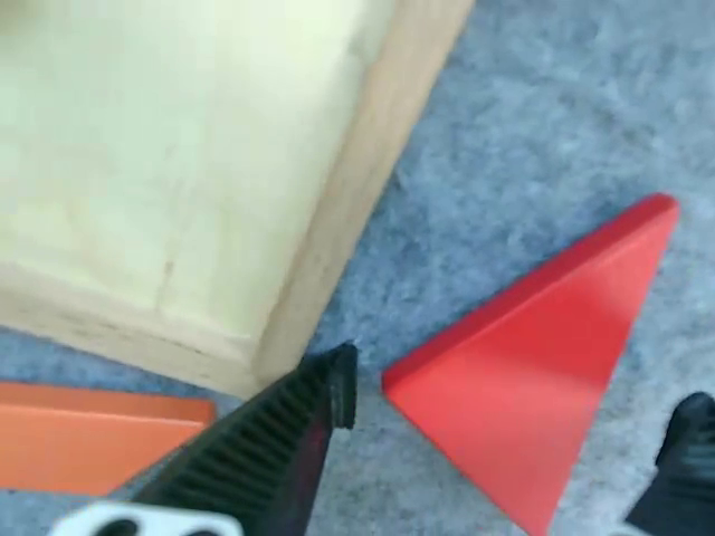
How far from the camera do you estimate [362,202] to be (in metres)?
0.089

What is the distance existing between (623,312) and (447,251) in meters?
0.037

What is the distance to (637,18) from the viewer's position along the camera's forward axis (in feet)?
0.277

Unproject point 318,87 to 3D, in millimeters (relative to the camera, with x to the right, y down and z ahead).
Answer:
(-9, -31, 86)

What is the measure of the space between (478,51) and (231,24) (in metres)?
0.041

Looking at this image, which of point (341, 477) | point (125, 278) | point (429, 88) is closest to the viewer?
point (429, 88)

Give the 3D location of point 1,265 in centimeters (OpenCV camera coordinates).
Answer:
(-7.2, -0.1, 9.8)

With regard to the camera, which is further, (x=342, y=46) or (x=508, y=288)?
(x=508, y=288)

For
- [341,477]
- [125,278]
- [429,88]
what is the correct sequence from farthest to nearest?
[341,477]
[125,278]
[429,88]

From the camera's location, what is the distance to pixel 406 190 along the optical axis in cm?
9.7

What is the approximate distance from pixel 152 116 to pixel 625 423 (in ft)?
0.421

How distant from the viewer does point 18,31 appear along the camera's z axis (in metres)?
0.080

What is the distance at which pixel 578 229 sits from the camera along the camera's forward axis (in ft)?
0.336

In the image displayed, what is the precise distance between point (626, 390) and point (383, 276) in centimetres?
6.8

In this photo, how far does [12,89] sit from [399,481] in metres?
0.121

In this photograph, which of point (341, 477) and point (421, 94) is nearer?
point (421, 94)

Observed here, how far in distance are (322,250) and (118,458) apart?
7.0 centimetres

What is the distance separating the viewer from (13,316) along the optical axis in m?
0.098

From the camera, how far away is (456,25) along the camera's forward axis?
7.5cm

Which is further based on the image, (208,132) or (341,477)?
(341,477)

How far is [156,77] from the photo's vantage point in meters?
0.085

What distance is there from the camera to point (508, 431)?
115 mm

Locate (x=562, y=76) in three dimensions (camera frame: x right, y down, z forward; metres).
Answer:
(0.034, -0.034, 0.088)
